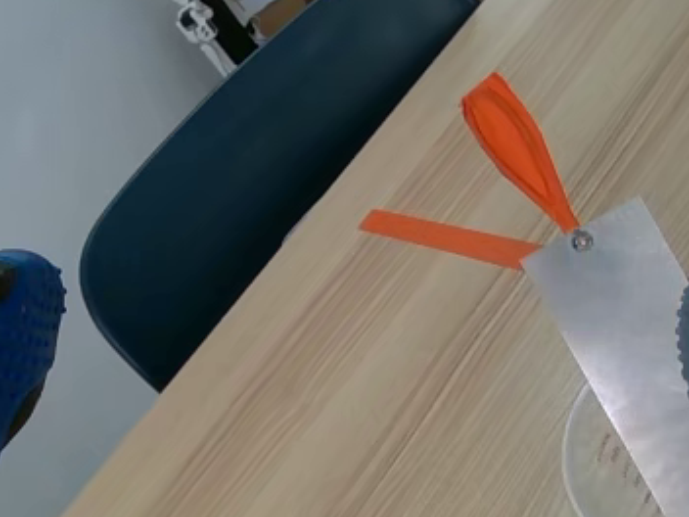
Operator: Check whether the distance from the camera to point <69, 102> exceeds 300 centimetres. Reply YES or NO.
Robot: NO
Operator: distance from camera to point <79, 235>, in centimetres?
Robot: 138.4 centimetres
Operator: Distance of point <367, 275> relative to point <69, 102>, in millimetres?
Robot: 1160 millimetres
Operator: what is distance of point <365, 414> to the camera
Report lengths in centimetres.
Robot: 43.8 centimetres
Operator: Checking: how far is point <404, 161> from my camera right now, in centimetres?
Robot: 59.1 centimetres
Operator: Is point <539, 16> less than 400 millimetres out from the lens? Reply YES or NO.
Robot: NO
